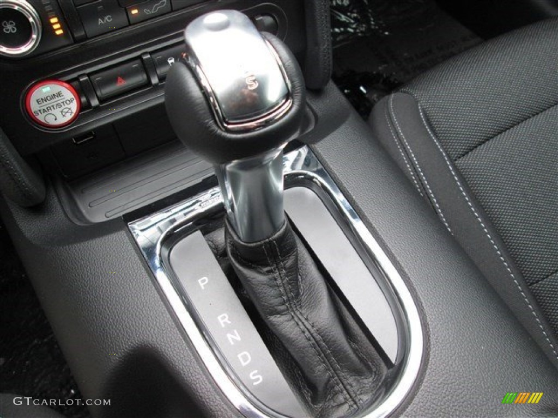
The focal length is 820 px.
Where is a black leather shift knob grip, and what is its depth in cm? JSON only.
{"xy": [206, 124], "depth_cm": 39.1}
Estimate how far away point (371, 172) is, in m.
0.581
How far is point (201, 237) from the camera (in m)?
0.562
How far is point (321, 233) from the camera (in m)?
0.566
